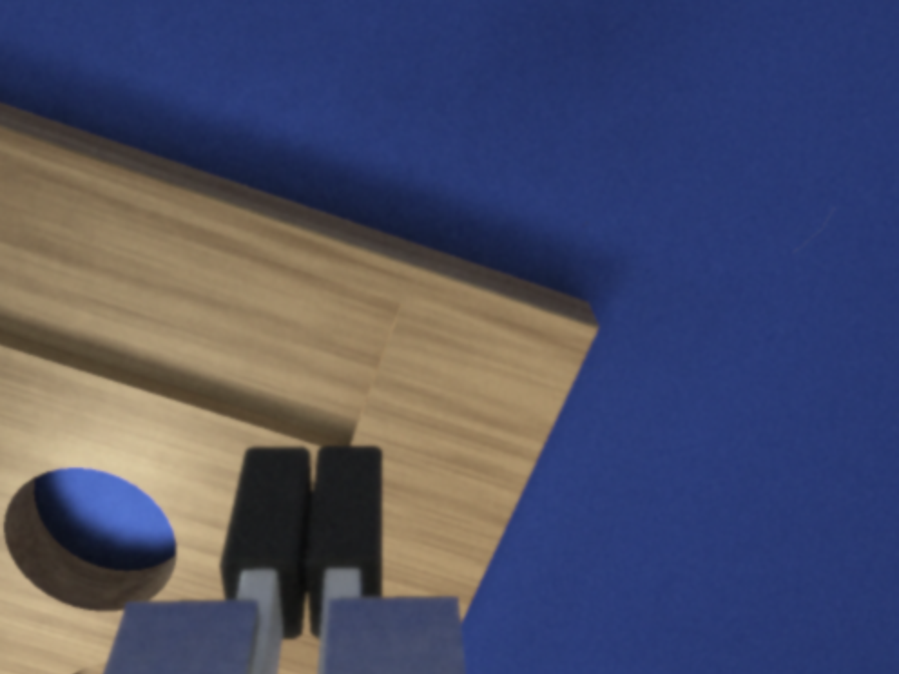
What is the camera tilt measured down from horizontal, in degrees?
66

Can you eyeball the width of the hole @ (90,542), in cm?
4.3

